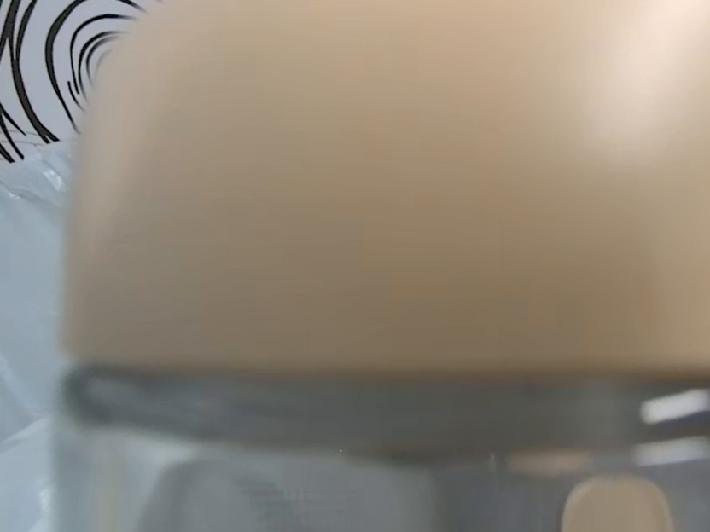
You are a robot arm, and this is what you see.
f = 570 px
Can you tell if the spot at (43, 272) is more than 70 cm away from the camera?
nope

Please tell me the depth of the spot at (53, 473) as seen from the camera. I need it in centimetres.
14.7 cm

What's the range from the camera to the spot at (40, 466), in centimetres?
14.7 cm

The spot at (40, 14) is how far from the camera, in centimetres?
59.0 cm

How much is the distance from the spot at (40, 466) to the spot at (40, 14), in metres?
0.535 m

